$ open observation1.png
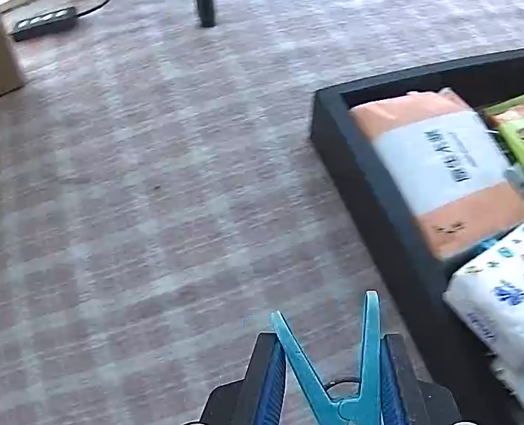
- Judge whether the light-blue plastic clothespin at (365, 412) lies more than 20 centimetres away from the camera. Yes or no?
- No
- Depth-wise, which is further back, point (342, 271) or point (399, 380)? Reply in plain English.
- Point (342, 271) is more distant.
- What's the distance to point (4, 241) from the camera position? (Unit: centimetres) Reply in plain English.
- 27.3 centimetres, roughly.
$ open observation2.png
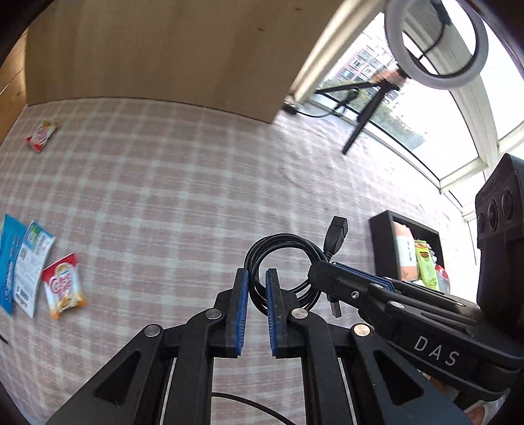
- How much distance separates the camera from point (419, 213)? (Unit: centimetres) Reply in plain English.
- That's 44.9 centimetres.
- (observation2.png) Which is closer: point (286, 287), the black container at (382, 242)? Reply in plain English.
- Going with point (286, 287).
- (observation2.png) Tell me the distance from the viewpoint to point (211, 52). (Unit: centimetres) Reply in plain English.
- Looks like 18.9 centimetres.
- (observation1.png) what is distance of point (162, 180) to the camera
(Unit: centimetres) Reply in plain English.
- Roughly 29.4 centimetres.
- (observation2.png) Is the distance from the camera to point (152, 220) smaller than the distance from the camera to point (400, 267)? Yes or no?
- Yes
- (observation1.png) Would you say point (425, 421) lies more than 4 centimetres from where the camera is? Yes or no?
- Yes
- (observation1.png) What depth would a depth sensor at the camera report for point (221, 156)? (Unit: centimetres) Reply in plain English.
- Close to 30.3 centimetres.
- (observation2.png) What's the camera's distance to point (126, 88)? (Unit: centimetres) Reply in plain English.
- Maybe 20.3 centimetres.
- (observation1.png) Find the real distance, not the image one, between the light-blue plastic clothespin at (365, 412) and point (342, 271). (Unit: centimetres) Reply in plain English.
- roughly 16.8 centimetres
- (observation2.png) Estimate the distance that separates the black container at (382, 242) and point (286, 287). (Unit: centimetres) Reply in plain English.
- I get 18.5 centimetres.
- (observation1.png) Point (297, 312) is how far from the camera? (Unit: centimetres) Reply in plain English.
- Point (297, 312) sits about 25.7 centimetres away.
